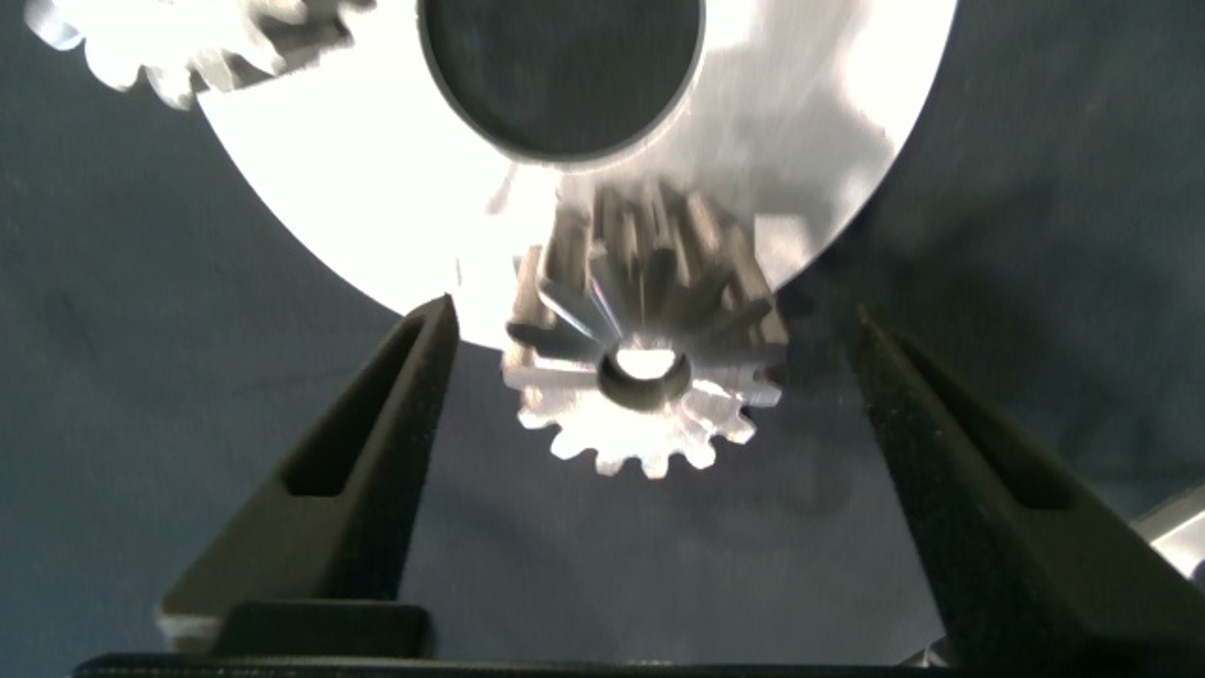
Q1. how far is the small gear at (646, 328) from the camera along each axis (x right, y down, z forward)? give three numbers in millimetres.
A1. (8, -2, 104)

